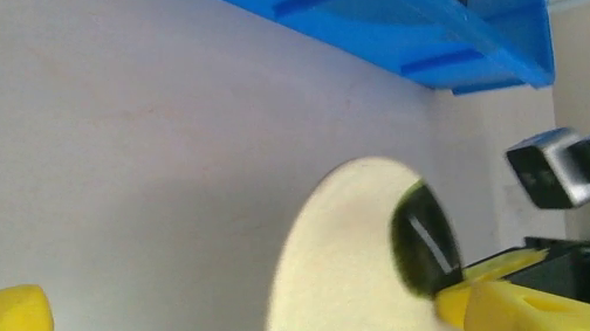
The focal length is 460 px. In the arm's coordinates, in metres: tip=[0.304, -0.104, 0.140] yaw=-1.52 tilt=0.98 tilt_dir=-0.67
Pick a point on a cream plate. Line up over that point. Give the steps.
Cream plate: at (355, 301)
Spot straight below the gripper: (40, 276)
Error right in the picture ≈ 0.120 m
Error up in the picture ≈ -0.014 m
Picture right, in the arm's axes = (cos(yaw), sin(yaw)) = (cos(-1.52), sin(-1.52)) = (0.051, -0.999)
Picture up, in the arm's axes = (-sin(yaw), cos(yaw)) = (0.999, 0.051)
Move = error right × picture right + error up × picture up = 0.120 × (0.051, -0.999) + (-0.014) × (0.999, 0.051) = (-0.008, -0.121) m
Goal = tip + move = (0.304, -0.104) + (-0.008, -0.121) = (0.296, -0.225) m
Length of the move = √((-0.008)² + (-0.121)²) = 0.121 m
Lined up before moving (within 0.02 m)? 0.121 ≥ 0.02, so no
